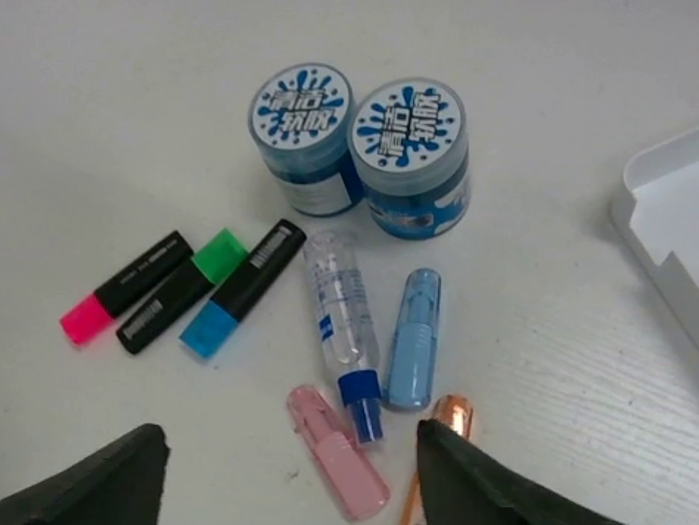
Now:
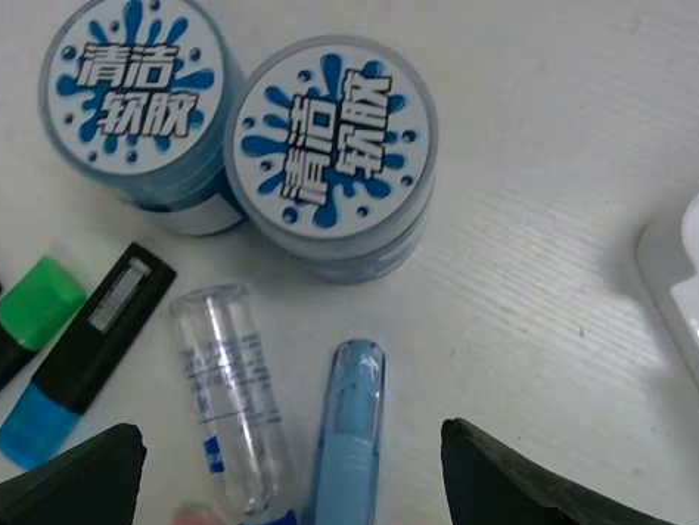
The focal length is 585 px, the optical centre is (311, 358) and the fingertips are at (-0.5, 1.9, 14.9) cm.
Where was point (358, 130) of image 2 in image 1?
[421, 120]
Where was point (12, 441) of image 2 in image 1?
[193, 336]
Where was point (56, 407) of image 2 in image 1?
[225, 313]
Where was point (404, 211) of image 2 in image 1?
[447, 158]
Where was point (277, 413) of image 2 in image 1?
[370, 318]
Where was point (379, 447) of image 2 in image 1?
[436, 334]
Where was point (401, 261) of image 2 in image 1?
[451, 224]
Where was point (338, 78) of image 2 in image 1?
[411, 97]
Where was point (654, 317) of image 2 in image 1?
[625, 252]
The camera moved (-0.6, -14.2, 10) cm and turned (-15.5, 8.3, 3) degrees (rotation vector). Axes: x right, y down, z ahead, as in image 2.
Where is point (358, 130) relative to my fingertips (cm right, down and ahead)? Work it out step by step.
Match in image 1: (421, 120)
Lens distortion: small
With the camera's turn undone = (421, 120) rotated by (15.5, -8.3, -3) degrees = (327, -91)
Parallax in y = -91 - 130 = -221 px
Pixels from centre = -91 - 358 = -449 px
Depth = (focal length * move down - pixels from centre * move ahead) / parallax = (585 * (-14.2) - (-449) * 10) / (-221) = (-8307 - (-4490)) / (-221) = -3817 / (-221) = 17.3 cm
Right of the camera = (x - centre x) * depth / focal length = (358 - 311) * 17.3 / 585 = 1.4 cm
Down from the camera = (y - centre y) * depth / focal length = (130 - 358) * 17.3 / 585 = -6.7 cm
Offset = (right, down, depth) - fingertips = (1.4, -6.7, 17.3) - (-0.5, 1.9, 14.9) = (1.9, -8.6, 2.4) cm
Between the fingers? no
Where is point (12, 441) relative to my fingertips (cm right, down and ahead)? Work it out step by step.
Match in image 1: (193, 336)
Lens distortion: small
With the camera's turn undone = (193, 336) rotated by (15.5, -8.3, -3) degrees = (87, 176)
Parallax in y = 176 - 441 = -265 px
Pixels from centre = 176 - 358 = -182 px
Depth = (focal length * move down - pixels from centre * move ahead) / parallax = (585 * (-14.2) - (-182) * 10) / (-265) = (-8307 - (-1820)) / (-265) = -6487 / (-265) = 24.5 cm
Right of the camera = (x - centre x) * depth / focal length = (12 - 311) * 24.5 / 585 = -12.5 cm
Down from the camera = (y - centre y) * depth / focal length = (441 - 358) * 24.5 / 585 = 3.5 cm
Offset = (right, down, depth) - fingertips = (-12.5, 3.5, 24.5) - (-0.5, 1.9, 14.9) = (-12.0, 1.6, 9.6) cm
Between the fingers? no
